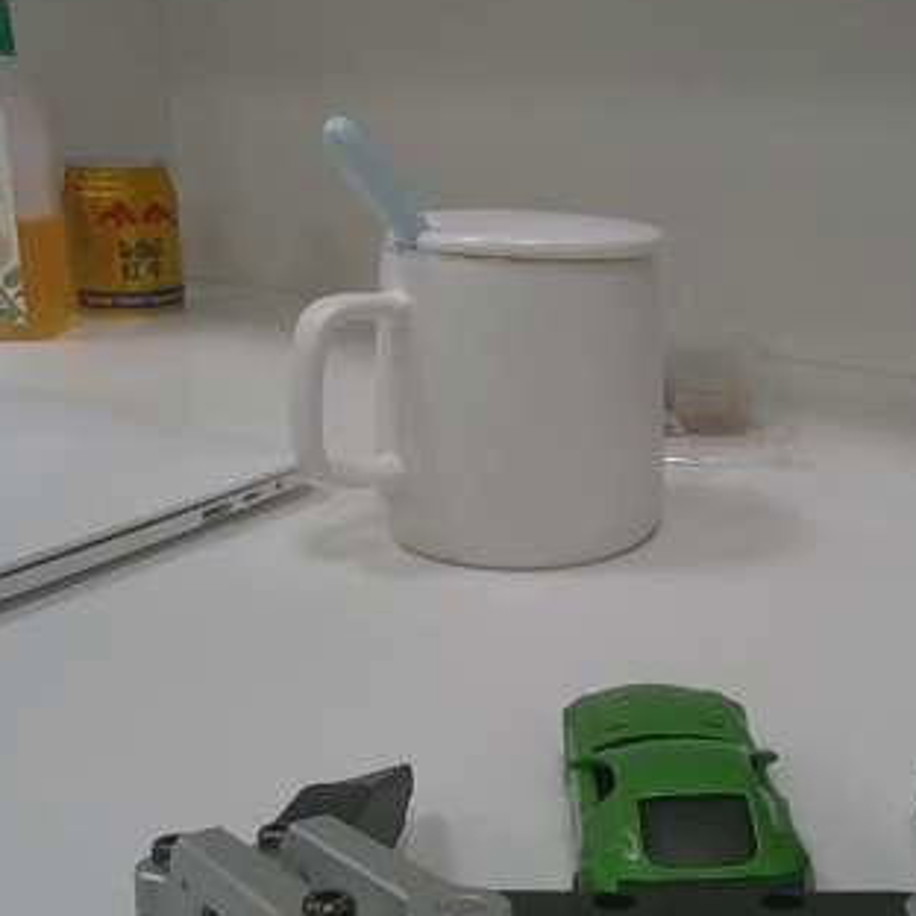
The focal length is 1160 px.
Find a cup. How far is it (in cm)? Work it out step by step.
Location: (515, 321)
Endpoints: (292, 390), (662, 390)
Apparent span = 662 - 292 = 370 px
Actual span ≈ 10.8 cm
Distance = focal length * actual span / apparent span = 1160 * 10.8 / 370 = 33.9 cm
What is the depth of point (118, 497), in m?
0.359
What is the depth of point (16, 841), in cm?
21.2
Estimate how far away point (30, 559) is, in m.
0.313
